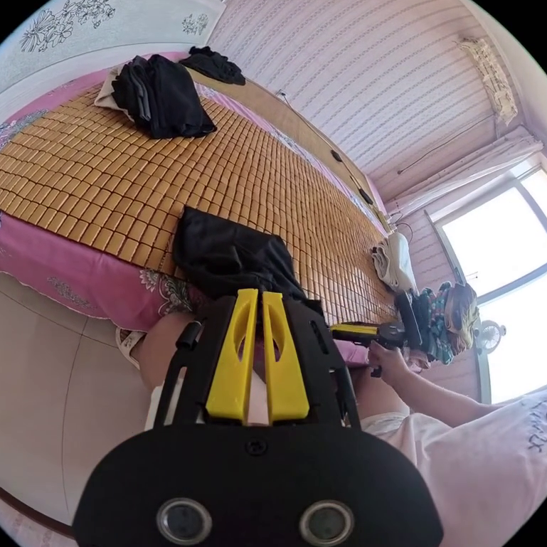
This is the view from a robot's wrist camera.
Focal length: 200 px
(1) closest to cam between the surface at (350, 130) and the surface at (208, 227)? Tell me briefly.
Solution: The surface at (208, 227), I think.
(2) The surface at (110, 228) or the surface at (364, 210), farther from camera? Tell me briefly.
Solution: The surface at (364, 210), I'd say.
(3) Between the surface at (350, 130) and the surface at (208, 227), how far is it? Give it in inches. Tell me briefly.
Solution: Close to 86.5in.
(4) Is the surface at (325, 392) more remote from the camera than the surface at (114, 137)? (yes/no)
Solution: No.
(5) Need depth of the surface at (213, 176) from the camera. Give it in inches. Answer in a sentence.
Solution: The camera is 19.5in from the surface at (213, 176).
